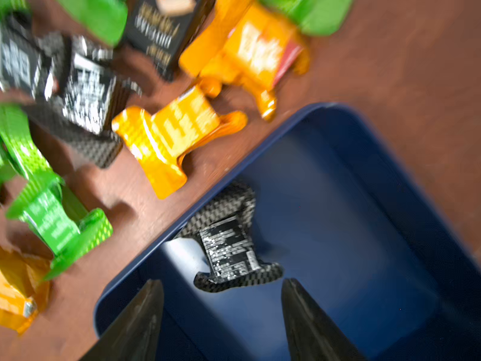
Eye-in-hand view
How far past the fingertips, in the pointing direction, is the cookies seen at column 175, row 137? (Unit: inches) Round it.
about 3 in
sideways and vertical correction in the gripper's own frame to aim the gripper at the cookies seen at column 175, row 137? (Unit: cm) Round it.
left 4 cm / up 5 cm
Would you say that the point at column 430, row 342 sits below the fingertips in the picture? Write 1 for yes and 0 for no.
1
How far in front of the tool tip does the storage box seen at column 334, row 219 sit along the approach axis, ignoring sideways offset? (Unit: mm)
about 65 mm
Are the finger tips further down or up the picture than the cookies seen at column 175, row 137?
down
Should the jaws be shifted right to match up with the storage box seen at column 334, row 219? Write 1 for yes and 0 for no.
1
